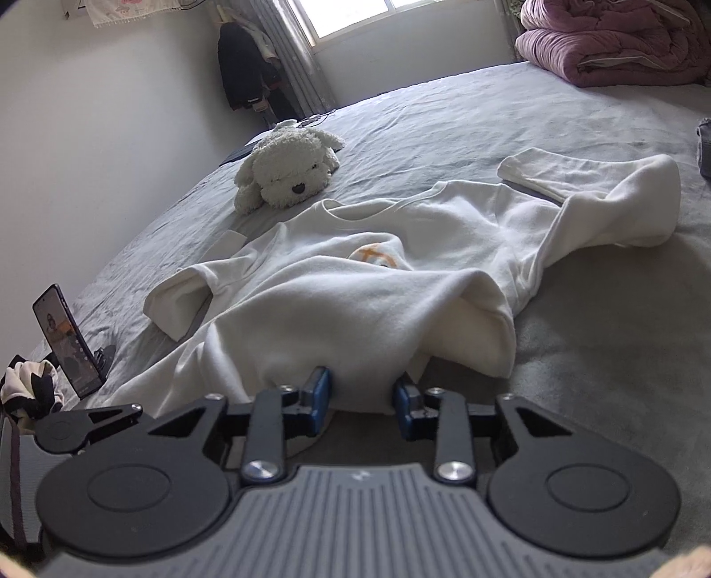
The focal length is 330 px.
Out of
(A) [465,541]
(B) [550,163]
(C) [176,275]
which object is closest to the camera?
(A) [465,541]

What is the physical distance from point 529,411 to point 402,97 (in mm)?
1187

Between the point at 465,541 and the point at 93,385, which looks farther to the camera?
the point at 93,385

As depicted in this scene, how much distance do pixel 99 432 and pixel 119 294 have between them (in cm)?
61.8

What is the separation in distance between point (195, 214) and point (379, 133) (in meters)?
0.542

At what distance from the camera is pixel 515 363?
157 mm

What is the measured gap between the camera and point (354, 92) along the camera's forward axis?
224.6 cm

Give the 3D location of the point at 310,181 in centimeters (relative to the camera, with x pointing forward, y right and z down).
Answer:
(50.2, -7.6, -18.2)

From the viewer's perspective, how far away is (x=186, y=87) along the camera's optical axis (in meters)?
1.780

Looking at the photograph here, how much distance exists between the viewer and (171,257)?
0.596 m

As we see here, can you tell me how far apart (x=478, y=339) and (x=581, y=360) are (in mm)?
66

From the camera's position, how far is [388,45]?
6.247ft

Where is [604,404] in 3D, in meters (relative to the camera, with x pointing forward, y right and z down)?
(0.122, 0.120, 0.053)

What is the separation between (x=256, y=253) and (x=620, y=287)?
0.382m

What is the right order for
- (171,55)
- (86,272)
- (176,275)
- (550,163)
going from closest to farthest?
(550,163) < (176,275) < (86,272) < (171,55)

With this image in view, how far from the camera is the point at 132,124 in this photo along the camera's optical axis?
1.473 meters

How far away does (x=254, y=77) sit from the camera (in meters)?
1.986

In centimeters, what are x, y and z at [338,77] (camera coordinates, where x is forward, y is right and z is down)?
(218.5, -15.6, -170.3)

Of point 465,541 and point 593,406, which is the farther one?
point 593,406

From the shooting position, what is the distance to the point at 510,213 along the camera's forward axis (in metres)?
0.258

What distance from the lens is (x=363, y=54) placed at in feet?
6.558

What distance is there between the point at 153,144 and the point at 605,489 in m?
2.299

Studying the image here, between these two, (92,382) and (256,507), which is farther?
(92,382)
